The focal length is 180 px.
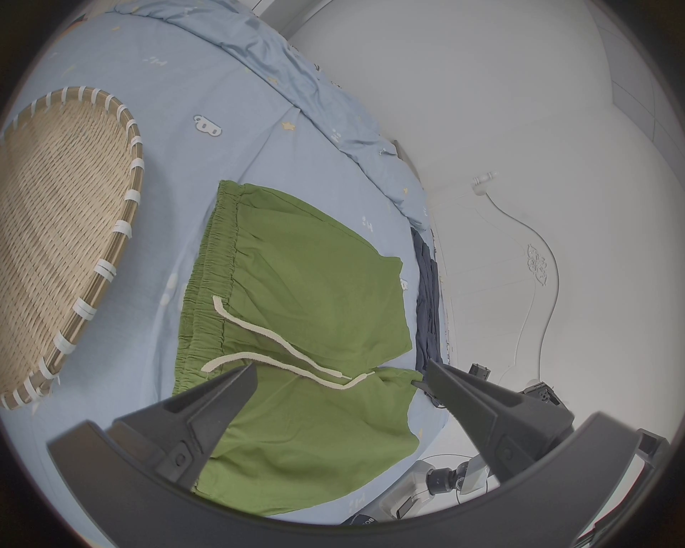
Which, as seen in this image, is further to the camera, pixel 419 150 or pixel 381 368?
pixel 419 150

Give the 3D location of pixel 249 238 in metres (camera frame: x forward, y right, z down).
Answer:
(0.193, -0.105, -0.041)

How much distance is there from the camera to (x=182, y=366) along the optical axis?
0.116 meters

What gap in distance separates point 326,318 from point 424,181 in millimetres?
1701

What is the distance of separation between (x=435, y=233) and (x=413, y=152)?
85.9 centimetres

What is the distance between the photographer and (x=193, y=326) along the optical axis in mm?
133

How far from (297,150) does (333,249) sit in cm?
23.1

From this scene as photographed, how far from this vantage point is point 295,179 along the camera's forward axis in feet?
1.020

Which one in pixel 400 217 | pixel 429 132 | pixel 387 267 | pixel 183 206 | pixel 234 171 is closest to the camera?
pixel 183 206

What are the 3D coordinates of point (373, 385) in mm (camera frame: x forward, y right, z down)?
(283, 51, 186)

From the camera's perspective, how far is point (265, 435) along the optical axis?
12.7 centimetres

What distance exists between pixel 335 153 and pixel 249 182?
0.322 meters

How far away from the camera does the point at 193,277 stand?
151 millimetres

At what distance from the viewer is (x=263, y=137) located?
0.887ft

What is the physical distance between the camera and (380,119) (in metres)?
1.166

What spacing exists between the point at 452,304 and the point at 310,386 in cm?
97.5

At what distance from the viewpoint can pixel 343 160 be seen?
0.478m

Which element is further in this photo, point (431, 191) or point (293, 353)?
point (431, 191)

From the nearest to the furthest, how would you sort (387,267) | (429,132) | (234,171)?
(234,171)
(387,267)
(429,132)

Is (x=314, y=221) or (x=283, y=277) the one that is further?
(x=314, y=221)

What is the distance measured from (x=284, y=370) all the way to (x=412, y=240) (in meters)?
0.715

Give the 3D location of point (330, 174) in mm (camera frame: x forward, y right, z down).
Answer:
(406, -27, -235)

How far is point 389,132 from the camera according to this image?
4.155 feet
